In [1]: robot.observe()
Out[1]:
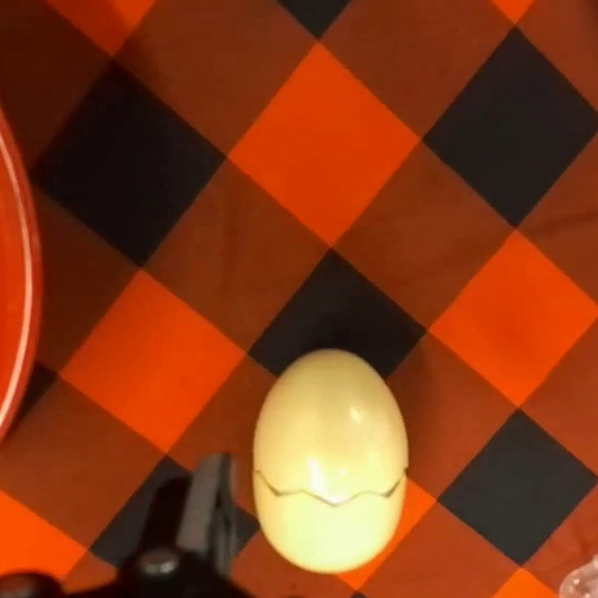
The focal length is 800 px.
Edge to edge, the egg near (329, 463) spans 1.6 inches.
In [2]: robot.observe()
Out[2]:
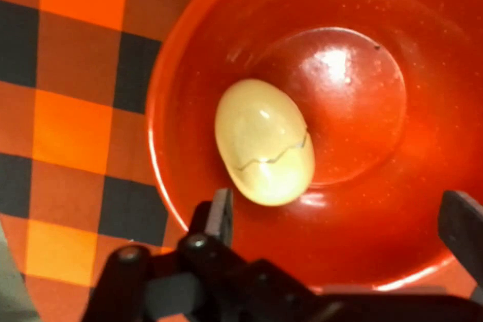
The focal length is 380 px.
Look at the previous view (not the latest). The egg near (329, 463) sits 7.9 inches from the camera.
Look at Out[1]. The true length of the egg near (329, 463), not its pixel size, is 2.3 inches.
